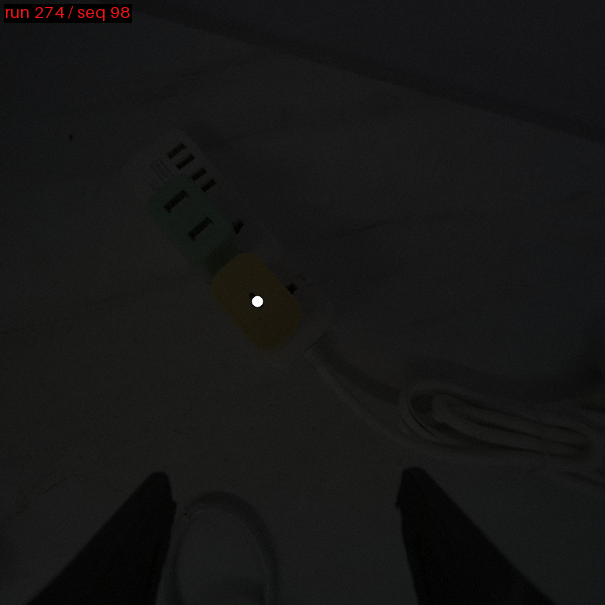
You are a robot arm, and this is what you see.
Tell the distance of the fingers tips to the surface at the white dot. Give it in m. 0.082 m
